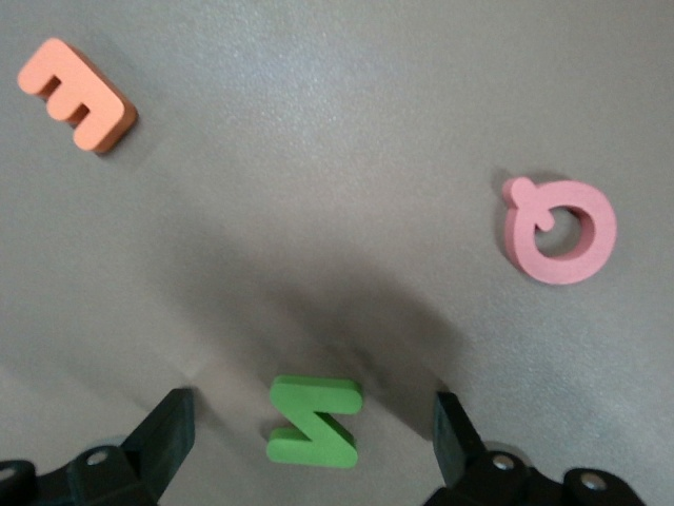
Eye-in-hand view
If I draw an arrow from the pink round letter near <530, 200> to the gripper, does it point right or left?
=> left
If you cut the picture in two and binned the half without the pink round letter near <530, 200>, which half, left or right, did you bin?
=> left
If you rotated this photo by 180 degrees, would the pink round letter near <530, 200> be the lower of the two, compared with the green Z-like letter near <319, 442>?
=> yes
